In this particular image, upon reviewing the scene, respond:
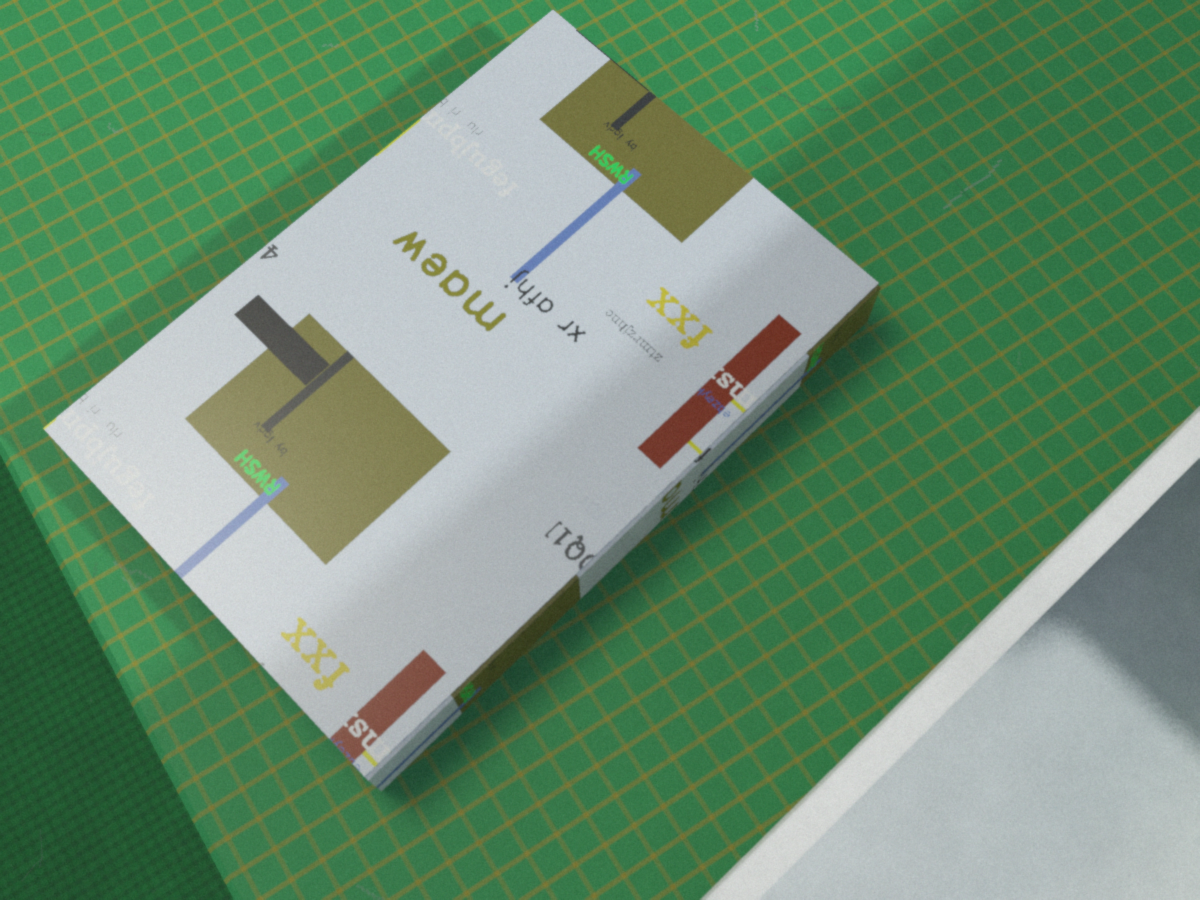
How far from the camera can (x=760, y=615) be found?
0.361m

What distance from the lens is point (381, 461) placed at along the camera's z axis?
35.3 cm

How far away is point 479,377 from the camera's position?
14.20 inches

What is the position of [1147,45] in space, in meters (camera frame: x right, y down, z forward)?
(0.162, -0.119, 0.420)

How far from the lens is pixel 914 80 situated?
0.416 meters

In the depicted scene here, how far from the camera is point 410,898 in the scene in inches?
13.28

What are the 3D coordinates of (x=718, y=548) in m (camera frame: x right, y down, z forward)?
(0.031, 0.025, 0.367)

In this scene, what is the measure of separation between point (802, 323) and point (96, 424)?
0.180m

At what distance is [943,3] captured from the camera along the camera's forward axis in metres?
0.425

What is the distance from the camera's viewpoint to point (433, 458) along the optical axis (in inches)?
13.90

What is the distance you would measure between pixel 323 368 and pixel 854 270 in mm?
139

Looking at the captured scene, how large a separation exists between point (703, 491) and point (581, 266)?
0.067 metres

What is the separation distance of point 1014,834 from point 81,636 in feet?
3.607

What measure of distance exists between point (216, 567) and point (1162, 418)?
248 millimetres

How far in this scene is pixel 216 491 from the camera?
0.350m

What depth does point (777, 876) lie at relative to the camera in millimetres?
223

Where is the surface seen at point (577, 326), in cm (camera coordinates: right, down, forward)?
(-0.6, -3.2, 36.5)

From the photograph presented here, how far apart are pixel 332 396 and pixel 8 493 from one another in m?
1.083
